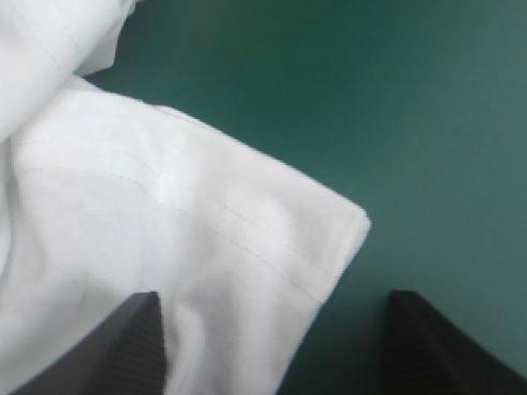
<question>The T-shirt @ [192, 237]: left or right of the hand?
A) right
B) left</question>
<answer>B)</answer>
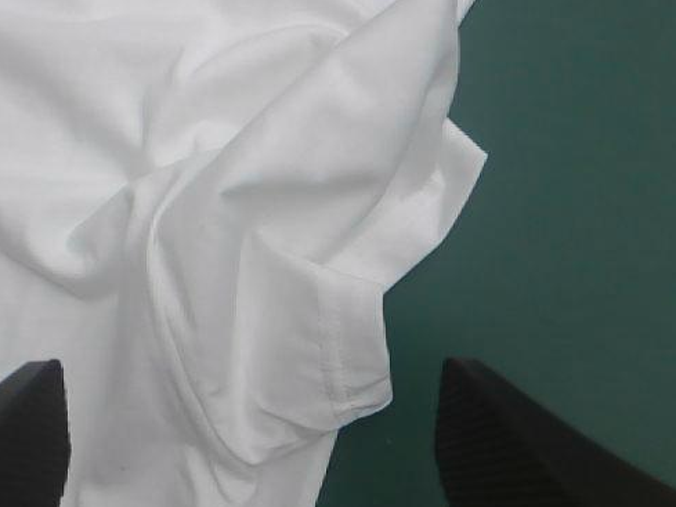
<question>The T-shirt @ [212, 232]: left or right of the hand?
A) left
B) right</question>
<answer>A)</answer>
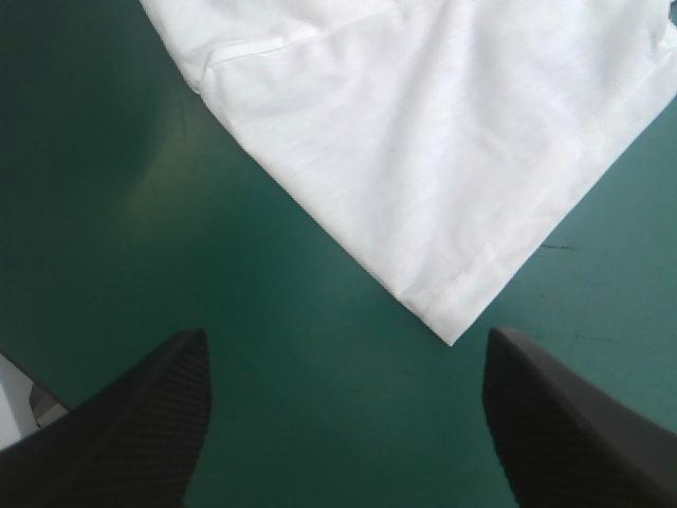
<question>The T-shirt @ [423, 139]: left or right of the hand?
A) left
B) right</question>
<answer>B)</answer>
